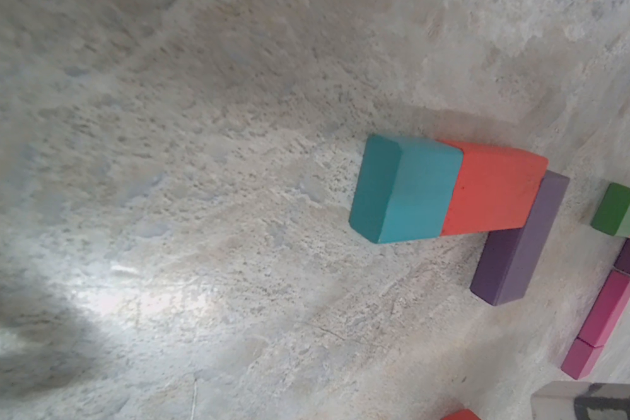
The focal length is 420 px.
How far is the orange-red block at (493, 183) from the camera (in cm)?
16.3
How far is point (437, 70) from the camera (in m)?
0.14
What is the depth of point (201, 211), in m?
0.10
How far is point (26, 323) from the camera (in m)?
0.09
